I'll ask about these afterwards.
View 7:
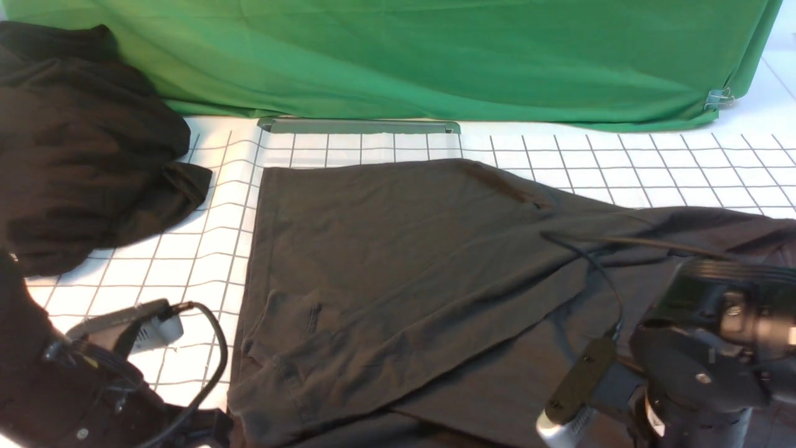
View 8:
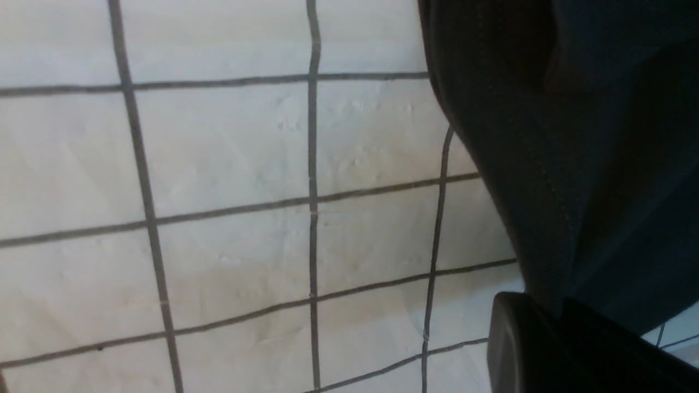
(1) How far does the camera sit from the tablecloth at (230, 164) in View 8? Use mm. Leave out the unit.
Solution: 146
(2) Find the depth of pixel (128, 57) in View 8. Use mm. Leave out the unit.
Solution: 125
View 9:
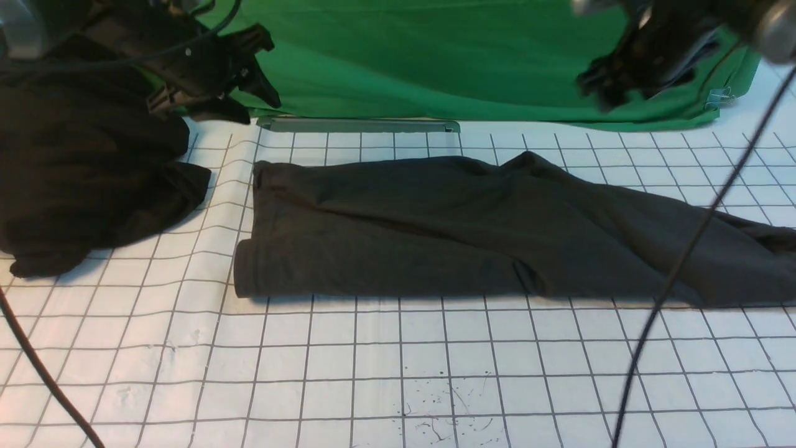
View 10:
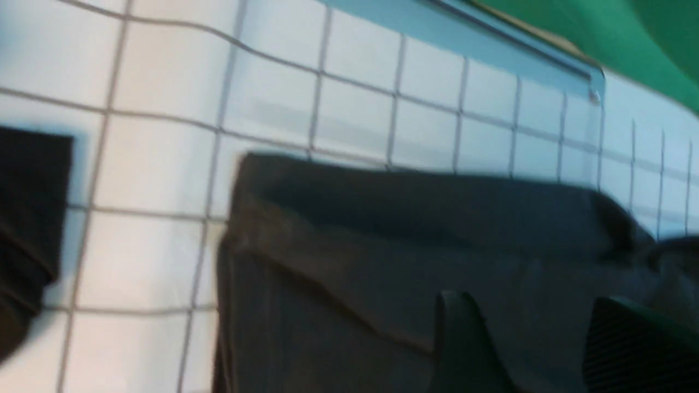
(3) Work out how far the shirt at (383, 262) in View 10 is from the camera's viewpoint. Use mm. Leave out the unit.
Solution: 236
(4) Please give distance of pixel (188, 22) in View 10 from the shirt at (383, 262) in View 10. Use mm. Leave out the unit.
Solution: 133
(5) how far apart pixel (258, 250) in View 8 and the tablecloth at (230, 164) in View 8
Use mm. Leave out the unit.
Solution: 31
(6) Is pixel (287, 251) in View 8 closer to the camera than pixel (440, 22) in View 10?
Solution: yes
